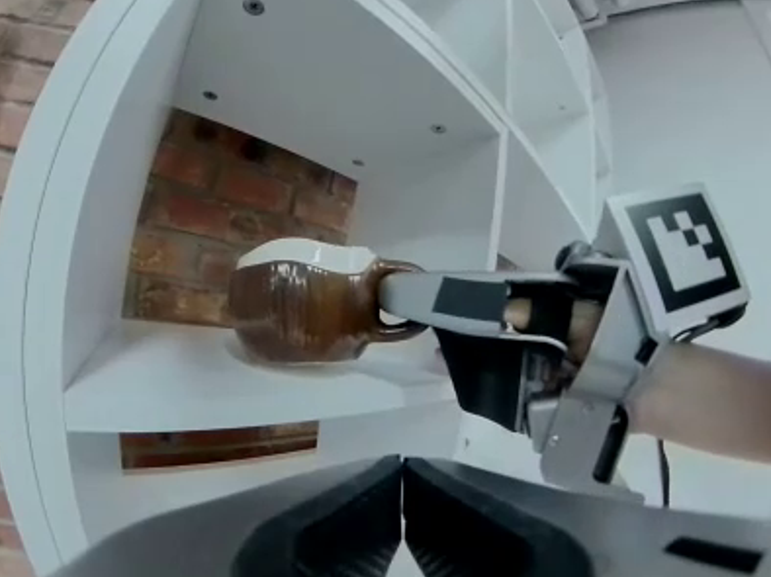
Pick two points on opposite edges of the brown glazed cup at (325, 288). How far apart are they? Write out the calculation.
Actual size ≈ 6.9 cm
Endpoints: (325, 243), (325, 362)
Size in pixels = 362 − 243 = 119 px
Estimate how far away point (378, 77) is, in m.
0.20
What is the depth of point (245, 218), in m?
0.38
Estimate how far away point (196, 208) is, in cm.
32.9
